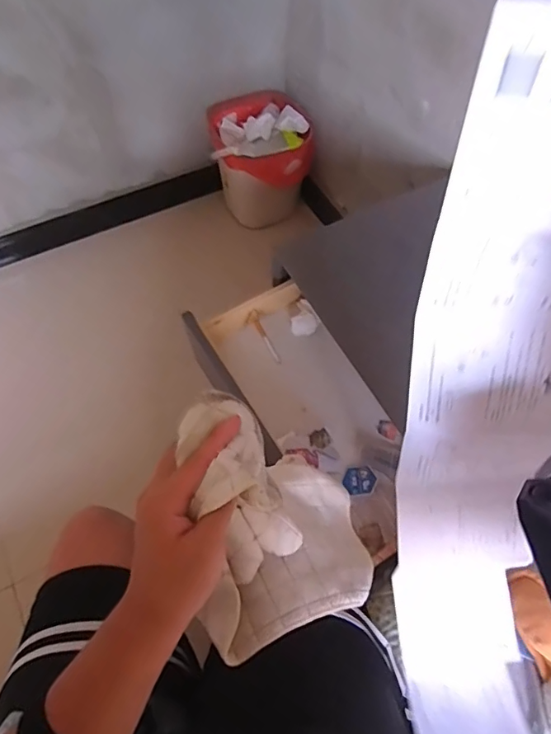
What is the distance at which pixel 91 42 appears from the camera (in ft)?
3.42

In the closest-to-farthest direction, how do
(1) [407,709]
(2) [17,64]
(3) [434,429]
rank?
(3) [434,429] < (1) [407,709] < (2) [17,64]

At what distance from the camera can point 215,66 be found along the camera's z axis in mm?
1193

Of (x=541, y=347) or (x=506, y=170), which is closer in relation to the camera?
(x=506, y=170)

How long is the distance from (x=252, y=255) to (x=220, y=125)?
35.1 centimetres

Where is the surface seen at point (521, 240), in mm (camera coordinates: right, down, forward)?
(109, -56, 214)

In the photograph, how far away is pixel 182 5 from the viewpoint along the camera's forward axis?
105.8 cm

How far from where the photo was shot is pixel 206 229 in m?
1.41

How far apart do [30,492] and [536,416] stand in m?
1.67

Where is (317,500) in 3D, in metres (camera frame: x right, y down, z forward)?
(0.051, 0.163, 0.595)

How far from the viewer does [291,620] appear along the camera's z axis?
46.0 centimetres

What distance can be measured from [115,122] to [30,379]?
824 millimetres

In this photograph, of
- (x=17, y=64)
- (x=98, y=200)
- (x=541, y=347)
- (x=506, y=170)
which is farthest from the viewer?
(x=98, y=200)

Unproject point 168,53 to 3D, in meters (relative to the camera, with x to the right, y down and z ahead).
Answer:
(-0.248, -0.728, 1.126)

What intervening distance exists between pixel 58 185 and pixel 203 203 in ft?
1.26

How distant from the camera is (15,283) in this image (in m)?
1.39

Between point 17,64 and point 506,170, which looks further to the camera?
point 17,64

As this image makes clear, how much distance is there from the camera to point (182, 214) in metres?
1.40

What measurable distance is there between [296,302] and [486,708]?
0.60 metres

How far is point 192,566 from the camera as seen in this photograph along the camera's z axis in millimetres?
316

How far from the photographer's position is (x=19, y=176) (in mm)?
1195

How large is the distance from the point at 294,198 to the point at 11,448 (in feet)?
3.89

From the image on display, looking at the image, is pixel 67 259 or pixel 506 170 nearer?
pixel 506 170
